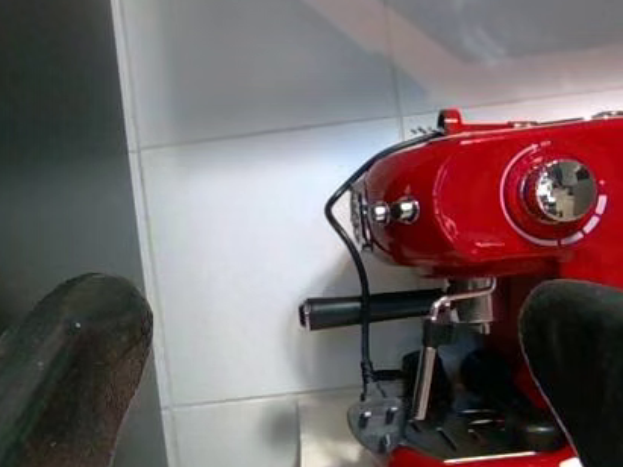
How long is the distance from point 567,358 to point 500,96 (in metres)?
0.605

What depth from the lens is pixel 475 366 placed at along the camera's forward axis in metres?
0.568

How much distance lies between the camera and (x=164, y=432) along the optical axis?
621 mm

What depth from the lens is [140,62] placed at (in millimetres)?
642

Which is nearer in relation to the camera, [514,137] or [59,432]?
[59,432]

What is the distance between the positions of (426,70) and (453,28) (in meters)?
0.053

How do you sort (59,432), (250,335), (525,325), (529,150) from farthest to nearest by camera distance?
(250,335) → (529,150) → (525,325) → (59,432)

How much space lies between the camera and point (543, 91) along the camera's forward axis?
2.145 feet

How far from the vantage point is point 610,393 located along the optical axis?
78mm

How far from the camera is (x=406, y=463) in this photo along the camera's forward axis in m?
0.454

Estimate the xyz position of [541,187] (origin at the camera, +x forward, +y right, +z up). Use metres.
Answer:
(0.419, 0.154, 0.031)

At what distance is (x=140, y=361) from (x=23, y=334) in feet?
0.089

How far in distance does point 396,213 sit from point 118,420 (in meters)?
0.370

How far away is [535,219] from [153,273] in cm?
37.7

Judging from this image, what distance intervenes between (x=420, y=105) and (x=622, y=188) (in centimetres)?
26.1

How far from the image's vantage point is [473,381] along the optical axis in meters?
0.566

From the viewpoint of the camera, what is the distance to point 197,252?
0.626 metres

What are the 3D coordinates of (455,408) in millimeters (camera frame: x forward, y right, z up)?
(543, 125, -154)

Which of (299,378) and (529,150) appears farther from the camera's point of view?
(299,378)

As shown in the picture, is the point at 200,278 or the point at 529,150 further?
the point at 200,278

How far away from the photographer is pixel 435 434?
0.485m

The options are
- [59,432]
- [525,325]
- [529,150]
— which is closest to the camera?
[59,432]

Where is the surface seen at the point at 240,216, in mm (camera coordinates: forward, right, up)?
(634, -74, 17)
